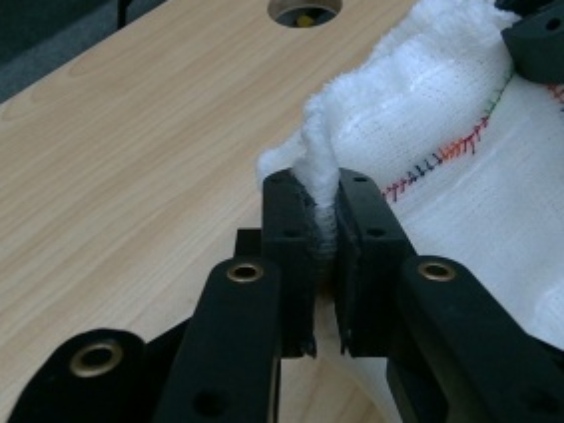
From where the camera is, is the surface at [40, 316] the more distant one compared to the surface at [88, 132]?
Answer:
Nope
Compare the surface at [341, 226] with the surface at [180, 62]: which one is closer to the camera?
Answer:
surface at [341, 226]
Tell me the distance from the viewpoint to the surface at [142, 122]. Use centimeters. Just the number.
Answer:
24.4
